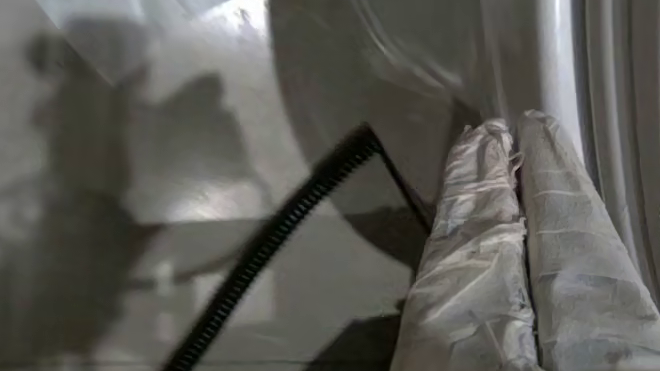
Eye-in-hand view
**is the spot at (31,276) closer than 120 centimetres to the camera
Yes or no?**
yes

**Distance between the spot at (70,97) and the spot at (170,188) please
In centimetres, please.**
That's roughly 10.9 centimetres.

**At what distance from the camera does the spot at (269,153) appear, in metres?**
0.616 metres.

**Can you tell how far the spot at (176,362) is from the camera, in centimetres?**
It's roughly 63.8 centimetres from the lens.

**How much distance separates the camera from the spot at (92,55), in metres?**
Depth: 0.574 metres.

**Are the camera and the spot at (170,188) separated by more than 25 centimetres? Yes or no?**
yes

